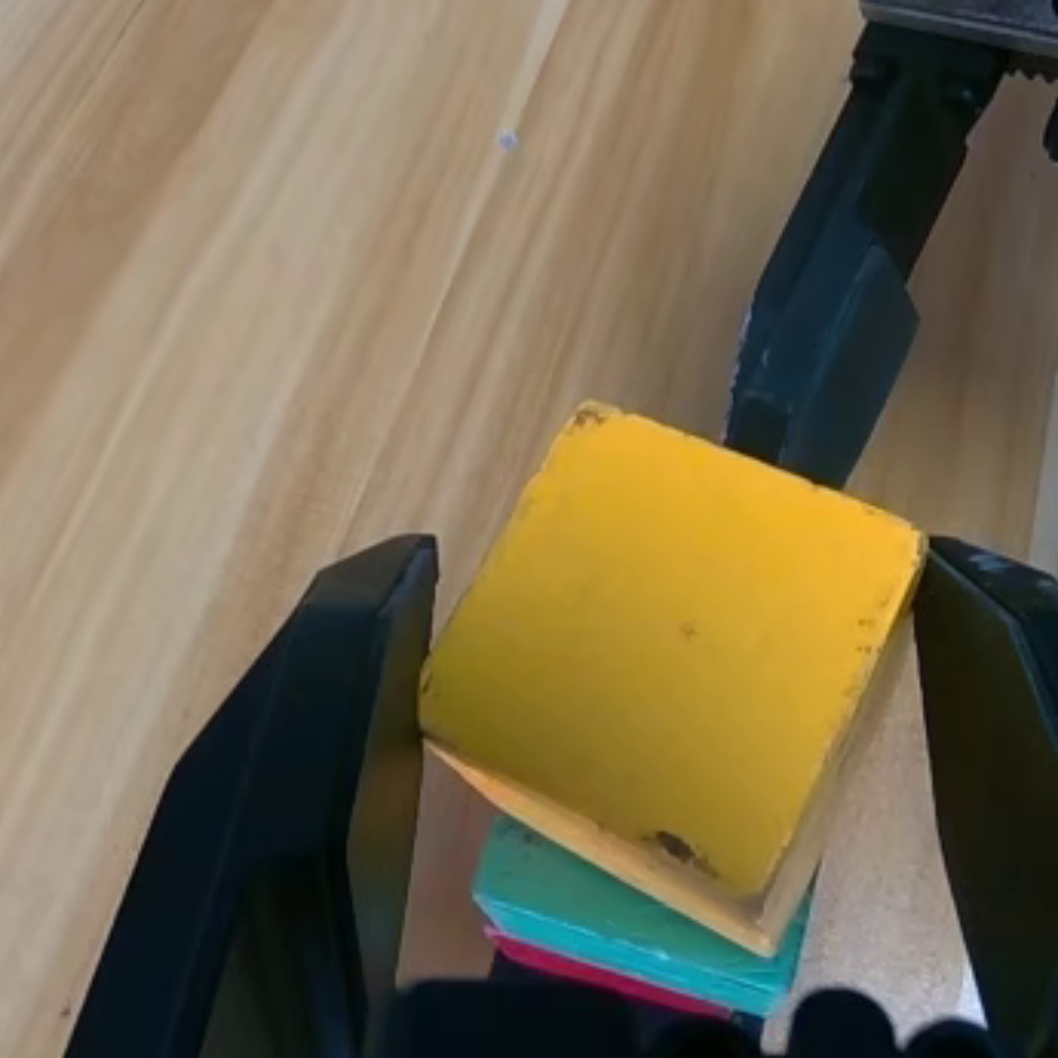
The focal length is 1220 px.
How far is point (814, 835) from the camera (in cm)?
12.1
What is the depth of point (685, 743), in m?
0.111
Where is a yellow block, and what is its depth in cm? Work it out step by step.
Location: (679, 642)
Edge pixels: (467, 591), (845, 742)
Apparent size = √((845 - 467)² + (742 - 591)²) = 407 px
Actual size ≈ 4.0 cm
Distance from the camera = focal length × actual size / apparent size = 1220 × 4.0 / 407 = 12.0 cm
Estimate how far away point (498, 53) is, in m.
0.332
